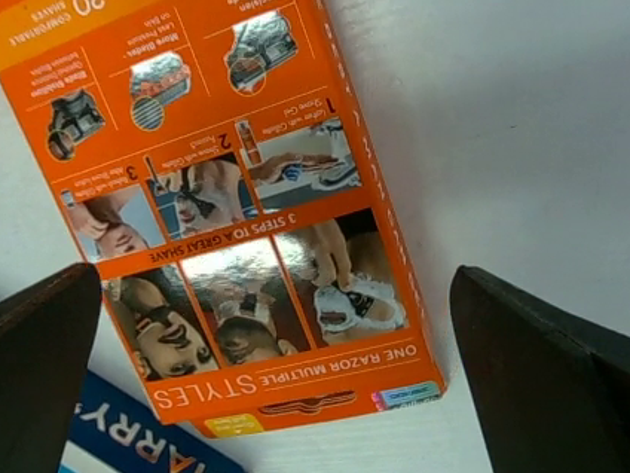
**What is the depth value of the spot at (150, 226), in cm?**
17.9 cm, roughly.

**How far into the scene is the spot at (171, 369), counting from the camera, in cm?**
Estimated at 19.8 cm.

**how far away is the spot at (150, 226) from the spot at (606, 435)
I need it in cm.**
~13.5 cm

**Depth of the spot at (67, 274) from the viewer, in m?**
About 0.131 m.

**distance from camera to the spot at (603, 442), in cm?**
Maybe 8.2 cm.

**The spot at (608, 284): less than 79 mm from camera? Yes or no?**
no

